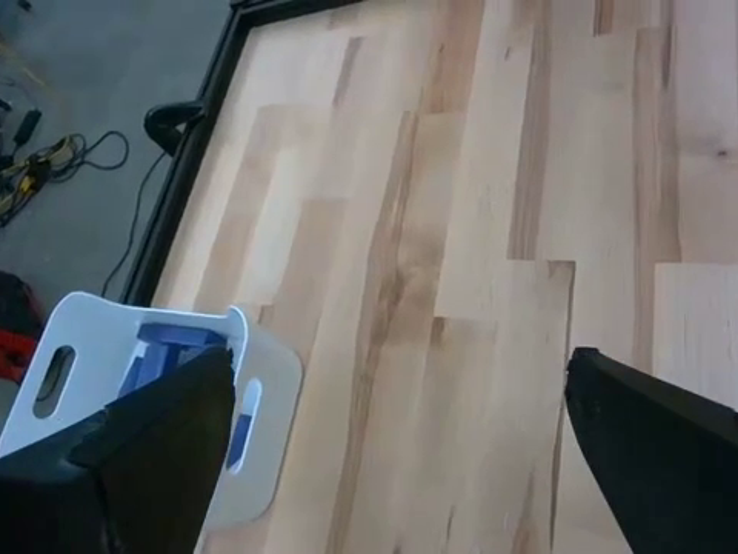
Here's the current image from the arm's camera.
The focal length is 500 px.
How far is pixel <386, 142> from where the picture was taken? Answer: About 41.7 cm.
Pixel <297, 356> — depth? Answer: About 36.8 cm.
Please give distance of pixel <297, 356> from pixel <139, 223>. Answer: About 176.4 cm.
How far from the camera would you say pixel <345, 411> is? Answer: About 34.0 cm.
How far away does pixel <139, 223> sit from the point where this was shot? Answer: About 189.9 cm.
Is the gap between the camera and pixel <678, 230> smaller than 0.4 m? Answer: Yes.
